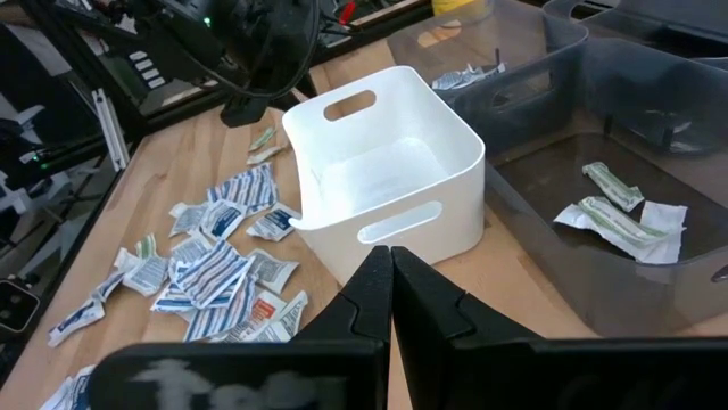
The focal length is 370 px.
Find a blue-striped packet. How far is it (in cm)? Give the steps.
Pixel: (203, 280)
Endpoints: (185, 291), (235, 250)
Span in the image = sqrt((235 - 185)^2 + (291 - 250)^2) = 65 px
True span: about 5.6 cm
Distance from the camera = focal length * true span / span in the image = 370 * 5.6 / 65 = 31.9 cm
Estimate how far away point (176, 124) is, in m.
0.718
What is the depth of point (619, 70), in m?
0.277
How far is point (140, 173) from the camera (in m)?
0.595
